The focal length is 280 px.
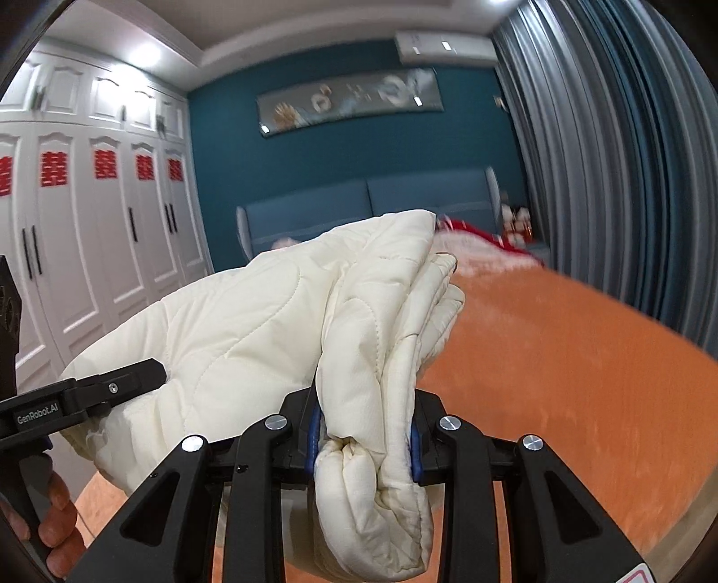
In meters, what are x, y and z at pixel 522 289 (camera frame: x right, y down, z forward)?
(0.706, -0.056, 1.056)

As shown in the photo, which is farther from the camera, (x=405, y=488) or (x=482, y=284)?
(x=482, y=284)

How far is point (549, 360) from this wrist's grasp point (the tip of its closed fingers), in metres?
0.670

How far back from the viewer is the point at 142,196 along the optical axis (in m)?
1.287

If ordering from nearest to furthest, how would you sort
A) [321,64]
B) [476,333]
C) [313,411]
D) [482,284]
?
[313,411] < [476,333] < [482,284] < [321,64]

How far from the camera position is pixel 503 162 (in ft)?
6.032

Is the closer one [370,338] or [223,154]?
[370,338]

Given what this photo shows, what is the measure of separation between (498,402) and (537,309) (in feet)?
1.729

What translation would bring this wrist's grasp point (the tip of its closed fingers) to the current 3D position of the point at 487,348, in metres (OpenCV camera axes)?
(0.356, 0.092, 0.580)

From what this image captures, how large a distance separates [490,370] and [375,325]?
0.617 m

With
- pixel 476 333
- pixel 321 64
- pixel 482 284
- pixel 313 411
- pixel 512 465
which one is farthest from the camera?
pixel 321 64

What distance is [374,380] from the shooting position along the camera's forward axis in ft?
0.294

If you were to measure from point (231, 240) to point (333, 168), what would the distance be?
3.197 feet

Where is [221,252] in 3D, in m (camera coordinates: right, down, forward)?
(-1.128, -0.407, 2.059)

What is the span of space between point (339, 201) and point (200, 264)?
4.050ft

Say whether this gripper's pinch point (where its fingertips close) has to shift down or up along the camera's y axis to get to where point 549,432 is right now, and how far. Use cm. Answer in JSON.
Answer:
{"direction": "down", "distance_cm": 21.0}

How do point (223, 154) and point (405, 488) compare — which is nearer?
point (405, 488)

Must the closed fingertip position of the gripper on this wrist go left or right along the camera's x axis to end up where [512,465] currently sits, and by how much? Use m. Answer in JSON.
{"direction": "right", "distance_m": 0.044}

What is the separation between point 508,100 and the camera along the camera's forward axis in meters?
1.622

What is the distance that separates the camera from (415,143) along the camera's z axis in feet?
5.964

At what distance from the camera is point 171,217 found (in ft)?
5.339

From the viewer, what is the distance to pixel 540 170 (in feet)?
5.368

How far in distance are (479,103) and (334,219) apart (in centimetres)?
158.7

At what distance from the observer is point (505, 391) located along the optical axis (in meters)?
0.527

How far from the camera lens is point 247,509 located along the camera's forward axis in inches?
1.80

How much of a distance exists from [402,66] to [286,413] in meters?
2.516

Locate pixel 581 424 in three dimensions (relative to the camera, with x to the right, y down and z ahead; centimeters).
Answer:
(43.7, 24.0, 37.6)
